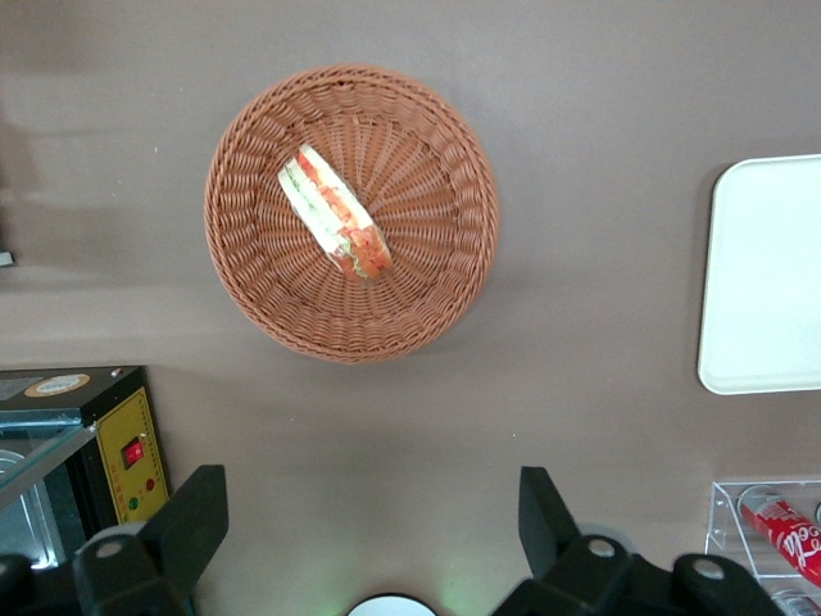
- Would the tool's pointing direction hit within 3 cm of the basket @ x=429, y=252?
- no
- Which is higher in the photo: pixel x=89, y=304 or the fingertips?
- Pixel x=89, y=304 is higher in the photo.
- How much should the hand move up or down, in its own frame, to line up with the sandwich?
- Approximately 9.4 cm up.
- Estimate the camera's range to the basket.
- The depth is 54.4 cm.
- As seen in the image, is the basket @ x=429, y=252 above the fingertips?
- Yes.
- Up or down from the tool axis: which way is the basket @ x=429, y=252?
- You'd move up.
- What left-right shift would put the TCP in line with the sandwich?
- Just about 5.8 cm to the left.
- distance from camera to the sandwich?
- Depth: 44.8 cm.
